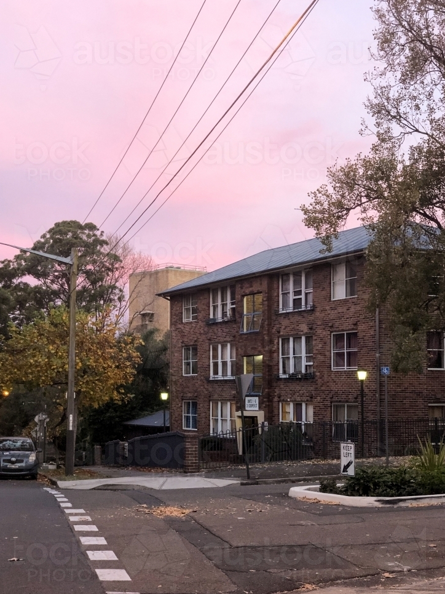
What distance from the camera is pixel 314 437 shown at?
1240 inches

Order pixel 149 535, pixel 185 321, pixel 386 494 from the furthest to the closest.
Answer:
pixel 185 321 → pixel 386 494 → pixel 149 535

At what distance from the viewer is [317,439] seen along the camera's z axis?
31.3 meters

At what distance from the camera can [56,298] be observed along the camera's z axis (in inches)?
2107

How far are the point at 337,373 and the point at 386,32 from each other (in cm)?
1580

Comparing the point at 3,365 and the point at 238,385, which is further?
the point at 3,365

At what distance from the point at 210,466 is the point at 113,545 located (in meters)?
16.7

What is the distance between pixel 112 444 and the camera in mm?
38290

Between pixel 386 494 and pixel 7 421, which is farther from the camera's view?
pixel 7 421

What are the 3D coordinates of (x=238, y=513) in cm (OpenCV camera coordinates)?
(27, 375, 1273)

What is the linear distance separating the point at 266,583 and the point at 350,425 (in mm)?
22843

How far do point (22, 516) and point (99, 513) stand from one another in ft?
4.44

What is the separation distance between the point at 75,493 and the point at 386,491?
27.0 ft

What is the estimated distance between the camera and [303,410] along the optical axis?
3355 centimetres

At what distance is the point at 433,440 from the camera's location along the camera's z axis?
30.2m

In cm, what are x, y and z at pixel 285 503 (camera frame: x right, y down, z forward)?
(122, 400, 1427)

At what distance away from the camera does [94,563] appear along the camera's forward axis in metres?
8.50

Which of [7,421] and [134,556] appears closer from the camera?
[134,556]

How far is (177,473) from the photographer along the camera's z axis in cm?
2494

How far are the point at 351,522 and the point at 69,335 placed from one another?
16224mm

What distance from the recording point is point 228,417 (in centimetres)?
3807

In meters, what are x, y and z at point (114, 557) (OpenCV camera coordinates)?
(-1.30, 3.14, 8.83)

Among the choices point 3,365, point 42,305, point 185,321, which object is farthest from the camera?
point 42,305
